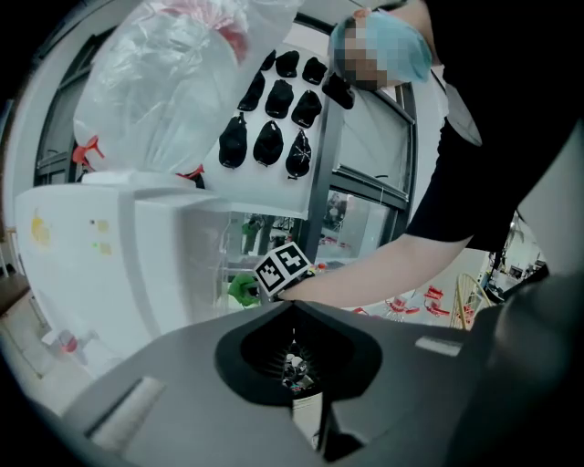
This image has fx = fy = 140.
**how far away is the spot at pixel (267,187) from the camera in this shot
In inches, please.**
About 27.7 inches from the camera.

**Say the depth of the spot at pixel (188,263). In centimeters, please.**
I'd estimate 6.8 centimeters.

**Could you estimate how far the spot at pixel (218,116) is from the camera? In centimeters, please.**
That's 15.0 centimeters.

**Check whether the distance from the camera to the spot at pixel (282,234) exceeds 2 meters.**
No

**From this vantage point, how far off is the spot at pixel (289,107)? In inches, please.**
Estimated at 24.1 inches.

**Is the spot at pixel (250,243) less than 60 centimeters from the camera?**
No

